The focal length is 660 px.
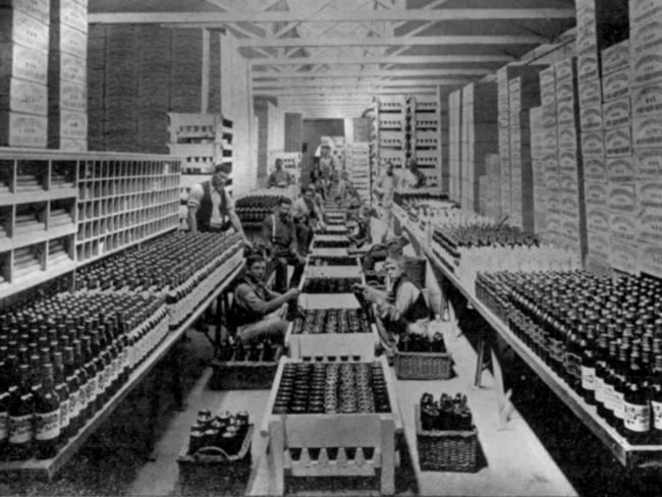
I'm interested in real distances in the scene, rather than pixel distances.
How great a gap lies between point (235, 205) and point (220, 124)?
6.15ft

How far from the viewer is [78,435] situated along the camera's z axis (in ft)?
9.97

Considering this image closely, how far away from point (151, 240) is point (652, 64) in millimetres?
5601

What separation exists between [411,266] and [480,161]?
136 inches

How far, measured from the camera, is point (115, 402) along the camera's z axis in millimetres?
3531

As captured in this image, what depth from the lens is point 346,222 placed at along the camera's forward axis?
14.7m

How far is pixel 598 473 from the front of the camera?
167 inches

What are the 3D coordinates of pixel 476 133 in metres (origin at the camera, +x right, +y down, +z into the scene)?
(2.66, -2.10, 12.13)

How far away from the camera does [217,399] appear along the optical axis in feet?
19.0

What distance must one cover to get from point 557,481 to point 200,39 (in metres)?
9.00

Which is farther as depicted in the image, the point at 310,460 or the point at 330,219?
the point at 330,219

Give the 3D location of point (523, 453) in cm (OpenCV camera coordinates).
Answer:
(137, 146, 470)

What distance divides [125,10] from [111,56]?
233 centimetres

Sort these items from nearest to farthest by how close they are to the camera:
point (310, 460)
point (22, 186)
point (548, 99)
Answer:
point (310, 460) → point (22, 186) → point (548, 99)

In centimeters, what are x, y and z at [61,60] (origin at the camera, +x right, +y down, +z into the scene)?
(-230, -161, 566)

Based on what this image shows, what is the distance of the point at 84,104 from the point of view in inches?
244

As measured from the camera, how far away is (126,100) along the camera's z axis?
1093 centimetres

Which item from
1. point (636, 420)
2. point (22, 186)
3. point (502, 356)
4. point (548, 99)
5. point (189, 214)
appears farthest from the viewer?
point (189, 214)

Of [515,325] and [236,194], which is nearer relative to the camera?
[515,325]

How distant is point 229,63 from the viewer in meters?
12.1

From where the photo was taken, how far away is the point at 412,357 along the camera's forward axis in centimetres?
623

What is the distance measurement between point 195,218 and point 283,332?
114 inches

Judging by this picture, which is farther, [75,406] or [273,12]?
[273,12]
